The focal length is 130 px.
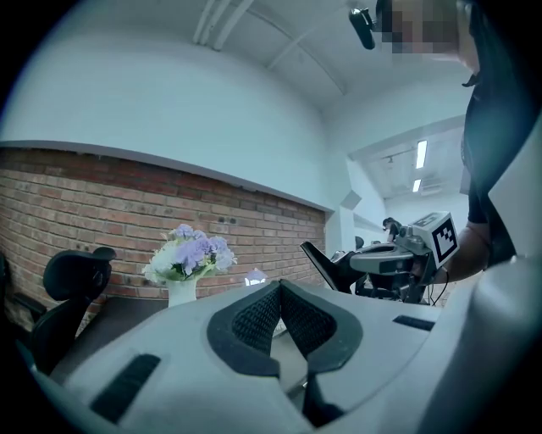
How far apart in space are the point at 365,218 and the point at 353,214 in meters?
0.593

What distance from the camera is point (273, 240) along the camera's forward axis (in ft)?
3.029

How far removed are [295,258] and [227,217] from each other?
651 mm

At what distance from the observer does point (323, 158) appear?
1.352m

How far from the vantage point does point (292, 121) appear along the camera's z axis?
1.096m

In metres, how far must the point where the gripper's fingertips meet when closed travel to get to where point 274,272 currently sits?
0.855

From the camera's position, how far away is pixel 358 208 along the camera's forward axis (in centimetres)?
187.6

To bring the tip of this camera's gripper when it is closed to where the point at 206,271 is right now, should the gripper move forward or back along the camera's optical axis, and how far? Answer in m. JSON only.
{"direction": "forward", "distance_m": 0.122}

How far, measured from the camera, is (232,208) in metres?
0.763

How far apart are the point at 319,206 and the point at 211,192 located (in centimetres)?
94.1

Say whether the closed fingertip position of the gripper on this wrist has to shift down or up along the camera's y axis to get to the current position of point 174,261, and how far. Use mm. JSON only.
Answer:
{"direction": "down", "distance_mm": 33}

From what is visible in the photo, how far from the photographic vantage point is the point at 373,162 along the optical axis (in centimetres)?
269.7

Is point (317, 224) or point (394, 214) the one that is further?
point (394, 214)

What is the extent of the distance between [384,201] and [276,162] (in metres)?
6.397

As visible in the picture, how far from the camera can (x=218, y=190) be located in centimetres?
71.8

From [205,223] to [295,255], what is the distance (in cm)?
74.3

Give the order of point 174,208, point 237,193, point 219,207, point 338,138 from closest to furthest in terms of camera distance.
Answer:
point 174,208 → point 219,207 → point 237,193 → point 338,138

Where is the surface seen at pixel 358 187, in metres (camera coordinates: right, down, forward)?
(1.006, -0.358, 1.370)

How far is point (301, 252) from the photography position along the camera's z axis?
109.9 centimetres

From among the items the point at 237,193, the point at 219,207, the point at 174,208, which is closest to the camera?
the point at 174,208

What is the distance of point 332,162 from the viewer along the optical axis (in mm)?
1389

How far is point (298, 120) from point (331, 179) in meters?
0.745

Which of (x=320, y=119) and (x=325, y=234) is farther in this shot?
(x=320, y=119)

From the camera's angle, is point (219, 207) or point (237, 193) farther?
point (237, 193)

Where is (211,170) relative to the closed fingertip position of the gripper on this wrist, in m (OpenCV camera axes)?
(-0.332, -0.290, 0.480)

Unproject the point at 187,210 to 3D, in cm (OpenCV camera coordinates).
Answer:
(-46.1, -3.6, 59.8)

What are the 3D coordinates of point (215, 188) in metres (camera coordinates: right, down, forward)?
(-0.353, -0.171, 0.710)
